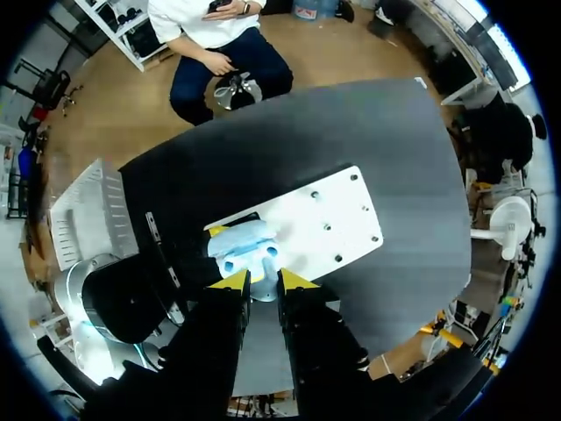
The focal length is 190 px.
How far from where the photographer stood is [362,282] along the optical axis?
309 millimetres

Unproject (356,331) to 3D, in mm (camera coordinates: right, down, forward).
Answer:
(189, 279, 306)

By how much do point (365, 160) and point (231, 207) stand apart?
0.869ft

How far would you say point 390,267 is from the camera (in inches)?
12.17

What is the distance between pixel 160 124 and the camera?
1.09 metres

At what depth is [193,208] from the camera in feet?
1.04

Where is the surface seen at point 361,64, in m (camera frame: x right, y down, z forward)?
(0.763, -1.172, 1.082)

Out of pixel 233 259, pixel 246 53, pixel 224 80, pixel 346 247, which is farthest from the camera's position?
pixel 224 80

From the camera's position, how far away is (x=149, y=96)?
1.10 metres

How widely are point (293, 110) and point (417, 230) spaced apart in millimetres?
367

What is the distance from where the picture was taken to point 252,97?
1076 mm

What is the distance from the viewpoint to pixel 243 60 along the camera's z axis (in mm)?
618

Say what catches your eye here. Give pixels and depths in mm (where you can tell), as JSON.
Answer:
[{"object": "light-blue earbud case", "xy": [244, 246], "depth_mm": 125}, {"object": "white board", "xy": [330, 219], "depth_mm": 306}, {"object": "white slotted box", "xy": [83, 211]}]

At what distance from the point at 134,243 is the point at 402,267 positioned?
57.2 cm

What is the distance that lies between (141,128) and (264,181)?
136.5 centimetres

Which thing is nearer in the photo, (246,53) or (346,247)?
(346,247)

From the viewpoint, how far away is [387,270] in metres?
0.31
